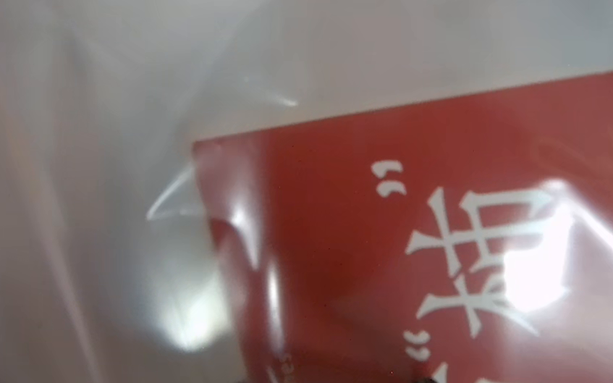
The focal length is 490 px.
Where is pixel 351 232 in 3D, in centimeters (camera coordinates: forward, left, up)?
(9.6, -0.9, -0.7)

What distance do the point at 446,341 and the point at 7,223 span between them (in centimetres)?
8.2

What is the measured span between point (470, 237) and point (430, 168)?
0.59 inches

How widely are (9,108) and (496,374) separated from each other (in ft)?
0.331

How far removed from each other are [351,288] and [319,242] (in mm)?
11

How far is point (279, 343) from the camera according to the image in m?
0.102

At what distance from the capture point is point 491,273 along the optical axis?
9.6 cm

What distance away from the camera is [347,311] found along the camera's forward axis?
3.92 inches

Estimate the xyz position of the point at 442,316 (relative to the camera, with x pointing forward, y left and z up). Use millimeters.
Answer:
(99, -28, -23)

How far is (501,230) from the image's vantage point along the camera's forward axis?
0.094 m

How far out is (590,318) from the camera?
97 mm

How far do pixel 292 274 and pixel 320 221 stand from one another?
0.45 inches

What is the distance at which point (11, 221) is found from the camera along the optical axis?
0.086m

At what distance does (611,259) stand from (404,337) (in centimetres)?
4.3

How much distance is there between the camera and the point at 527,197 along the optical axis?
0.092 meters

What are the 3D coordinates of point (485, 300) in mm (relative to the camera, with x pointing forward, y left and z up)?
(97, -36, -20)

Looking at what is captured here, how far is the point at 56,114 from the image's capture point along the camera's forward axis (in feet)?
0.284

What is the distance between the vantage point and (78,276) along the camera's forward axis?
0.093m
